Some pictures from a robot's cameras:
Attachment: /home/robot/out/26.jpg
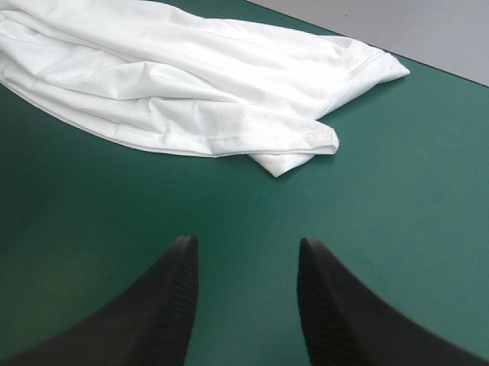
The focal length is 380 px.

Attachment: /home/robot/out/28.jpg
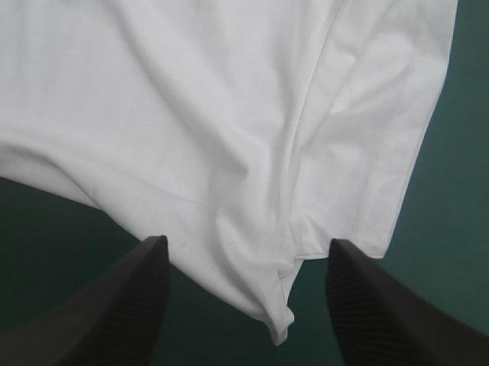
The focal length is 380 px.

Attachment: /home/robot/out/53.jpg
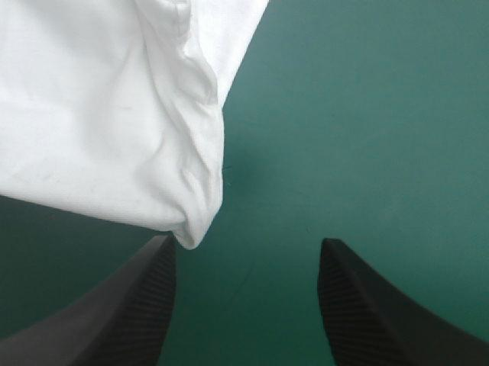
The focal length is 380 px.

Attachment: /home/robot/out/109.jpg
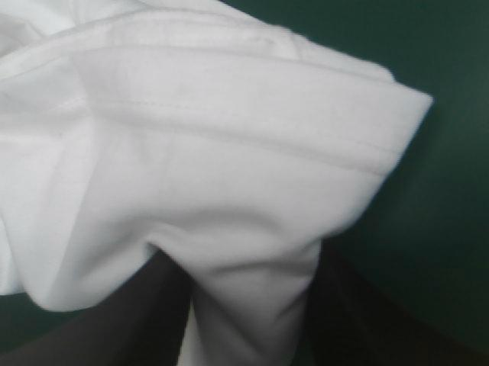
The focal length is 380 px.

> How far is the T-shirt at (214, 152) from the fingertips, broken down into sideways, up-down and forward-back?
0.9 cm left, 3.9 cm up, 0.3 cm back
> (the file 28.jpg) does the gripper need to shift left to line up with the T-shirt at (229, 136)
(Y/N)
Y
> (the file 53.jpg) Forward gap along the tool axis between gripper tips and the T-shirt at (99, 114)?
Approximately 9.6 cm
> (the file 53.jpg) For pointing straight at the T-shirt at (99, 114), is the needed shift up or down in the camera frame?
Up
